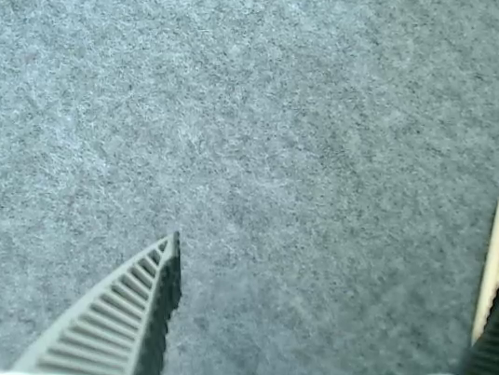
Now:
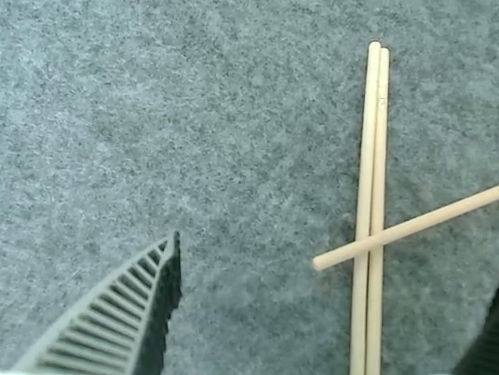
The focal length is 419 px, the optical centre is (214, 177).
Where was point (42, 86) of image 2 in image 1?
[191, 160]
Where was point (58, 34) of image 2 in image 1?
[215, 119]
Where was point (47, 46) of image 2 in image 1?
[204, 126]
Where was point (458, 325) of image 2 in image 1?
out of view
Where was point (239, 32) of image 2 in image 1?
[374, 156]
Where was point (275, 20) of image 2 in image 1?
[408, 154]
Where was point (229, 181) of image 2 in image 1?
[342, 294]
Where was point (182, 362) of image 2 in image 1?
out of view
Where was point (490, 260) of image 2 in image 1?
out of view
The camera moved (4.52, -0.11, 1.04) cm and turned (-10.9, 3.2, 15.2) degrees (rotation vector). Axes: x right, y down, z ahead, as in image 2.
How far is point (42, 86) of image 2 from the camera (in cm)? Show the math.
In image 1: (191, 160)
Lens distortion: small
With the camera's turn undone = (191, 160) rotated by (10.9, -3.2, -15.2) degrees = (152, 89)
Disparity in x = 152 - 42 = 110 px
Pixels from centre = 152 - 214 = -62 px
Depth = (focal length * move right - pixels from centre * move ahead) / disparity = (419 * 4.52 - (-62) * 1.04) / 110 = (1893.88 - (-64.48)) / 110 = 1958.36 / 110 = 17.8 cm
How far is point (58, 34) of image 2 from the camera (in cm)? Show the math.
In image 1: (215, 119)
Lens distortion: small
With the camera's turn undone = (215, 119) rotated by (10.9, -3.2, -15.2) degrees = (164, 40)
Disparity in x = 164 - 58 = 106 px
Pixels from centre = 164 - 214 = -50 px
Depth = (focal length * move right - pixels from centre * move ahead) / disparity = (419 * 4.52 - (-50) * 1.04) / 106 = (1893.88 - (-52)) / 106 = 1945.88 / 106 = 18.4 cm
